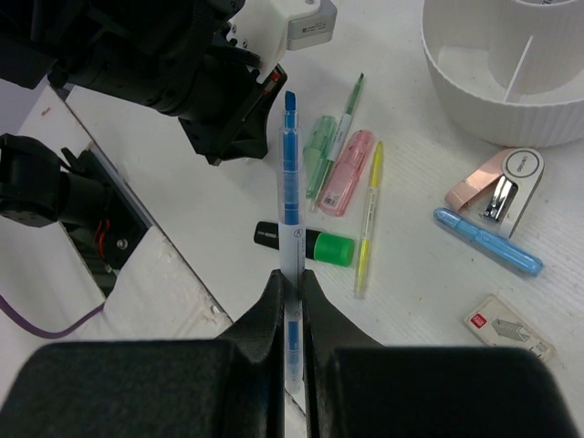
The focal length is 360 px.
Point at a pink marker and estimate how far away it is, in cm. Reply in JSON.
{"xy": [335, 196], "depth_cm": 33.3}
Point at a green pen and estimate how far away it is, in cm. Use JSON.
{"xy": [317, 150], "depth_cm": 35.3}
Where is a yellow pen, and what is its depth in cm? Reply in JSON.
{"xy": [378, 160], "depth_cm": 32.9}
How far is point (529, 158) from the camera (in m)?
0.254
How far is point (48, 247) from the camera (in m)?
0.541
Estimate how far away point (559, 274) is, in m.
0.256
